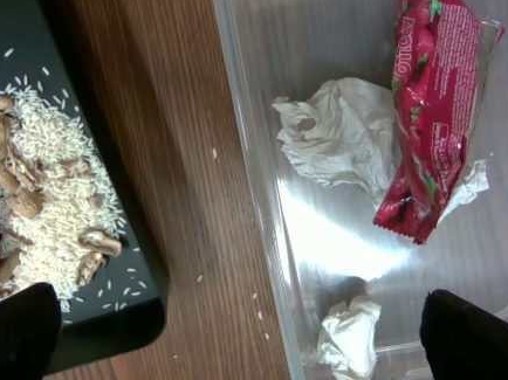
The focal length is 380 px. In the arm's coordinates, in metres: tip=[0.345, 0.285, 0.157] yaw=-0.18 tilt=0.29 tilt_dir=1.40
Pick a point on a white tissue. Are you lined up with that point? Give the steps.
White tissue: pixel (347, 351)
Where the gripper would land: (242, 180)
Gap right in the picture ≈ 0.069 m
Gap up in the picture ≈ -0.103 m
Picture right, in the arm's axes = (cos(yaw), sin(yaw)) = (cos(-0.18), sin(-0.18)) = (0.984, -0.179)
Picture up, in the arm's axes = (-sin(yaw), cos(yaw)) = (0.179, 0.984)
Move = gap right · picture right + gap up · picture up = 0.069 · (0.984, -0.179) + (-0.103) · (0.179, 0.984) = (0.049, -0.114) m
New position = tip + move = (0.345, 0.285) + (0.049, -0.114) = (0.394, 0.171) m
Length of the move = √(0.049² + (-0.114)²) = 0.124 m
Lined up (within 0.02 m)? 0.124 ≥ 0.02, so no
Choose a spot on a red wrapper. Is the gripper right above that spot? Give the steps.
Red wrapper: pixel (437, 25)
Where the gripper would land: (242, 180)
Gap right in the picture ≈ 0.099 m
Gap up in the picture ≈ 0.092 m
Picture right, in the arm's axes = (cos(yaw), sin(yaw)) = (cos(-0.18), sin(-0.18)) = (0.984, -0.179)
Picture up, in the arm's axes = (-sin(yaw), cos(yaw)) = (0.179, 0.984)
Move = gap right · picture right + gap up · picture up = 0.099 · (0.984, -0.179) + 0.092 · (0.179, 0.984) = (0.114, 0.073) m
New position = tip + move = (0.345, 0.285) + (0.114, 0.073) = (0.459, 0.358) m
Length of the move = √(0.114² + 0.073²) = 0.135 m
Lined up (within 0.02 m)? 0.135 ≥ 0.02, so no
